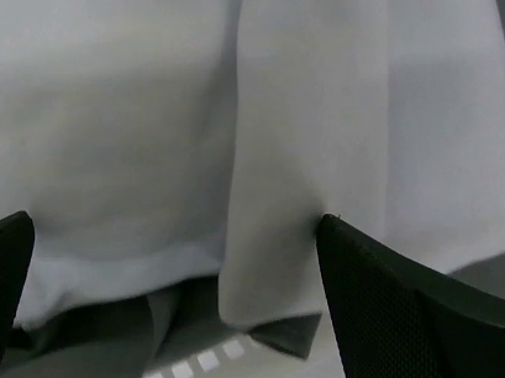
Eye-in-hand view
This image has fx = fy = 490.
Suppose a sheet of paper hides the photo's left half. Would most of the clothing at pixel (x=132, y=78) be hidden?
Yes.
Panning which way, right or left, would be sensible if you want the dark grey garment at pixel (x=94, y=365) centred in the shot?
Left.
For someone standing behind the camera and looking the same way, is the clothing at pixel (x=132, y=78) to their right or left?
Left.
